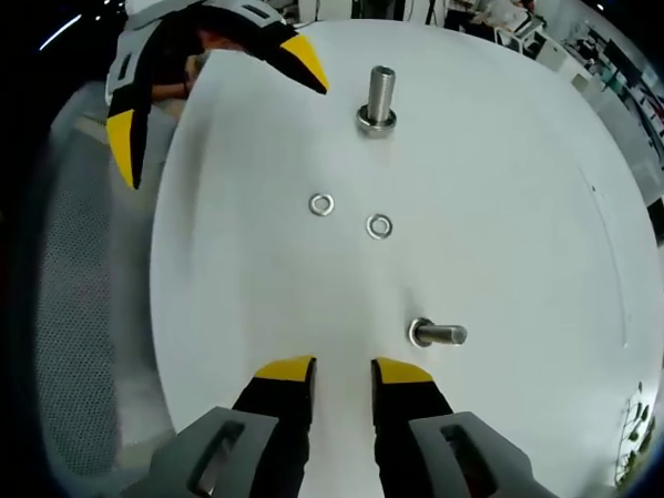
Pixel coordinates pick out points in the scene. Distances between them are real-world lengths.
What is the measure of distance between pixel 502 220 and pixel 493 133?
0.395ft

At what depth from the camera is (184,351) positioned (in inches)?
5.77

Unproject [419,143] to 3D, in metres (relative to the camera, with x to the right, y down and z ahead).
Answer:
(0.082, -0.099, 0.194)

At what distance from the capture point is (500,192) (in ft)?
0.58

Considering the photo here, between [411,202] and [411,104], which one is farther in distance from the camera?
[411,104]

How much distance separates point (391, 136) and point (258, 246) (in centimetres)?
15.4

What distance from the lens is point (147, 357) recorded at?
0.16 meters

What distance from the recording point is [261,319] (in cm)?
15.3

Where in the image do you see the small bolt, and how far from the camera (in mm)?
(437, 334), 110 mm

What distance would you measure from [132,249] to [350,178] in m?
0.22

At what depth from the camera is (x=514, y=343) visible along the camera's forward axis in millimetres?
135

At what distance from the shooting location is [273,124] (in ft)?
0.69

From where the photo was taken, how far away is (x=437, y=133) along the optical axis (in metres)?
0.20

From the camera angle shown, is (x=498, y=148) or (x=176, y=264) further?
(x=498, y=148)

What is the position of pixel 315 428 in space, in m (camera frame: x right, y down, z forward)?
(-0.012, 0.123, 0.127)

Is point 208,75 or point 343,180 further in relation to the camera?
point 208,75

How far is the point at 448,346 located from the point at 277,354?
119 mm

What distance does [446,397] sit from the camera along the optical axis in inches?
5.06
